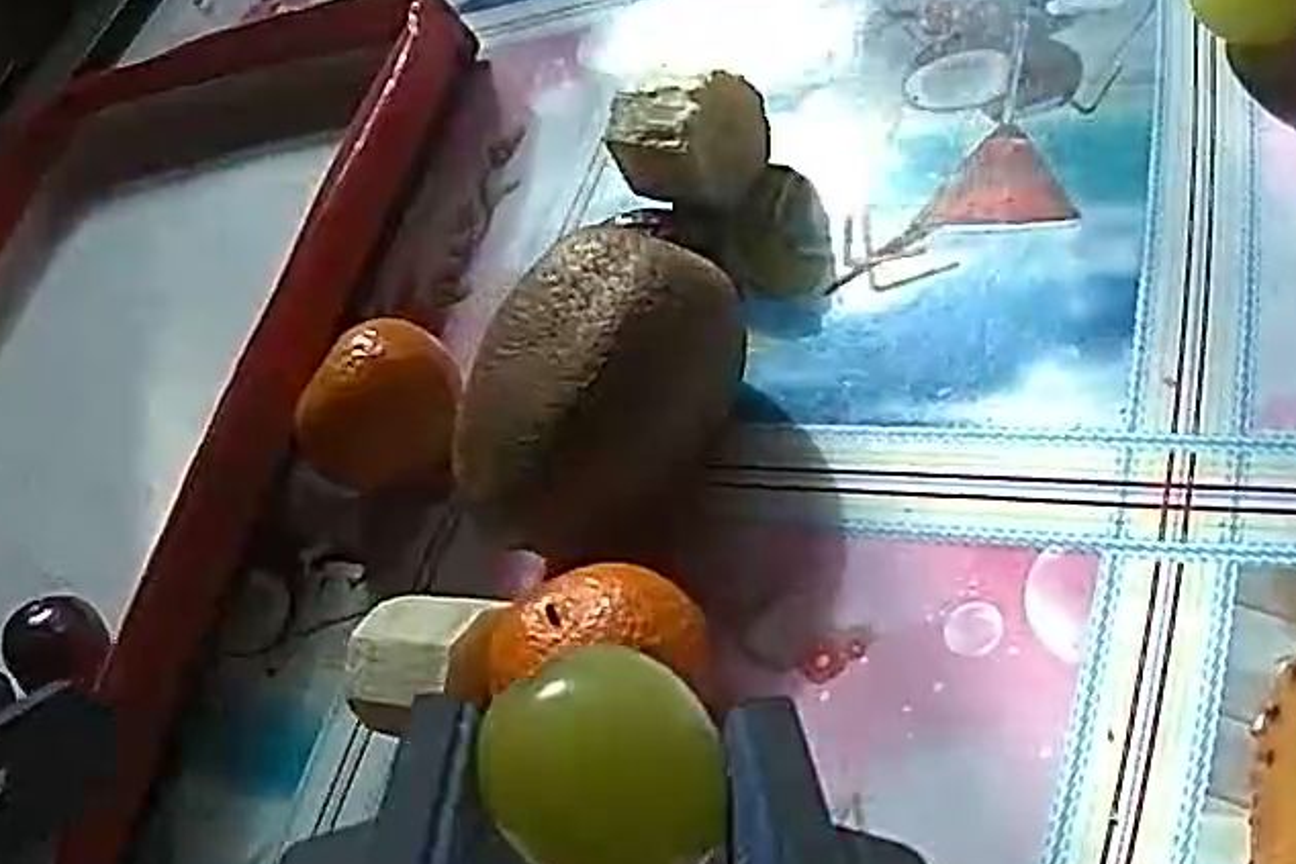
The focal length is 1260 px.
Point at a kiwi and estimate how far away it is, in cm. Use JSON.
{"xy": [612, 354], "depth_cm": 21.1}
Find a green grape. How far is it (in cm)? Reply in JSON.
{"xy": [602, 750], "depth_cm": 11.0}
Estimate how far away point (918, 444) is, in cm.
21.4
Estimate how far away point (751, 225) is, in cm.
26.3
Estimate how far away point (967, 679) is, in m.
0.19
